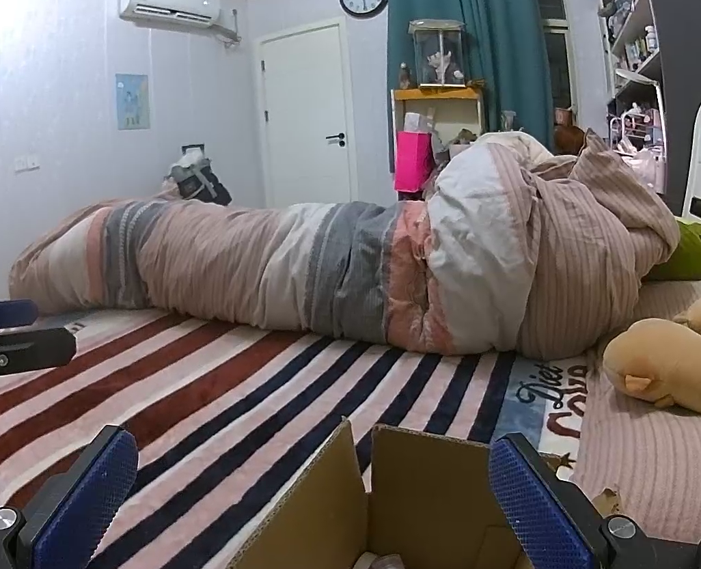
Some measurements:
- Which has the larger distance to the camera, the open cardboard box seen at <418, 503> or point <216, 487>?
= point <216, 487>
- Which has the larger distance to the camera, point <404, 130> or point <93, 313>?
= point <404, 130>
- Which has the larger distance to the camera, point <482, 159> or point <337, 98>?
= point <337, 98>
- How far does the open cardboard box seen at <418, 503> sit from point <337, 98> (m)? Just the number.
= 3.39
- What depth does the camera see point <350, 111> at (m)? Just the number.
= 3.20
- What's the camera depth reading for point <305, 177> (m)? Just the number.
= 3.55
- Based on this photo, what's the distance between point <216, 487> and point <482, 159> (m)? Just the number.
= 0.65
